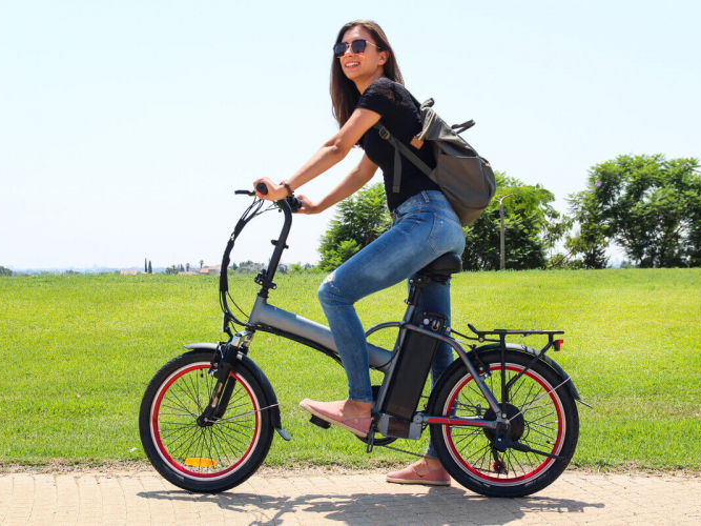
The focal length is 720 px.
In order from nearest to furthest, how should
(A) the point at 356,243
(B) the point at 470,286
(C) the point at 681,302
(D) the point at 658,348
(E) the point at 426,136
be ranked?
(E) the point at 426,136
(D) the point at 658,348
(C) the point at 681,302
(B) the point at 470,286
(A) the point at 356,243

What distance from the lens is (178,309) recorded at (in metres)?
13.9

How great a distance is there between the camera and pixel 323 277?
19033mm

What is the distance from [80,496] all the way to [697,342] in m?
9.12

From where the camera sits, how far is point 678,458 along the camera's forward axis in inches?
172

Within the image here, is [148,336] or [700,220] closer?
[148,336]

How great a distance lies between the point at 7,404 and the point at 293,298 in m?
9.08

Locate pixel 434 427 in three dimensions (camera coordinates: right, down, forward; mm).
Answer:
(438, 857, 3728)

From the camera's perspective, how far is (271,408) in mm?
3681

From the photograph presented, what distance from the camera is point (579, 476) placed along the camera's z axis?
160 inches

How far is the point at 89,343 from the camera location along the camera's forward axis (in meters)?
10.3

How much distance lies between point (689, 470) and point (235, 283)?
9.42 metres

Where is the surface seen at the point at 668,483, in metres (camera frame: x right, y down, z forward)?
(1.74, 1.20, 3.90)

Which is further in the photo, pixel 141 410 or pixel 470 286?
pixel 470 286

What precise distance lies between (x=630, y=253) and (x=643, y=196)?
4.01 m

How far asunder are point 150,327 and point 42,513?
856cm

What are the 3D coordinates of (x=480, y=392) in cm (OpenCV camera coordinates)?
(67, 67, 369)

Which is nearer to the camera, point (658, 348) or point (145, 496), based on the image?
point (145, 496)

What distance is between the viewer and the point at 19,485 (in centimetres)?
376

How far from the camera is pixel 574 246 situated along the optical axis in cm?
4288

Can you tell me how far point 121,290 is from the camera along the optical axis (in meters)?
16.0

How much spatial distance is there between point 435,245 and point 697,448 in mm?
2530

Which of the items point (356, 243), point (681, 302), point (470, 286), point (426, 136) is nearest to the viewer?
point (426, 136)
